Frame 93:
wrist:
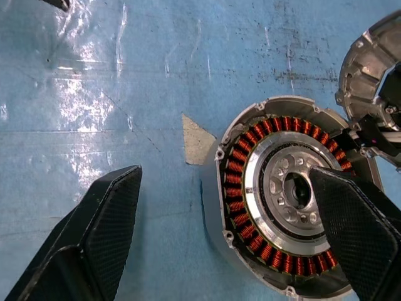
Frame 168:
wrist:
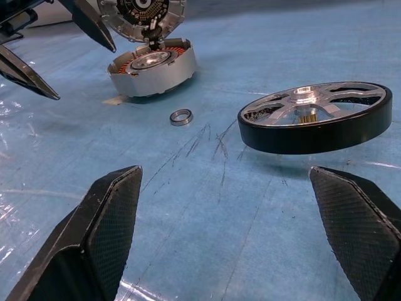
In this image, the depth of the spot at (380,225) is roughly 6 centimetres.
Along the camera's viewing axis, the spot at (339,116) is 12 centimetres out.
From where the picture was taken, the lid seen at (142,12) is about 28 centimetres away.
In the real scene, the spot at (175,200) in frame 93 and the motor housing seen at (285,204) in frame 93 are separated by 6 centimetres, point to point.
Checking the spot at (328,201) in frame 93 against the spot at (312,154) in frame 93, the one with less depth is the spot at (328,201) in frame 93.
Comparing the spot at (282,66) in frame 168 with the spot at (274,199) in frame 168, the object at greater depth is the spot at (282,66) in frame 168.
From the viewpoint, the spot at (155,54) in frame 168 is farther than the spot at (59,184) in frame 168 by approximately 9 centimetres.
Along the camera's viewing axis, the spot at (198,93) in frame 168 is 25 centimetres out.
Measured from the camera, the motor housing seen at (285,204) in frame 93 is 12 centimetres away.
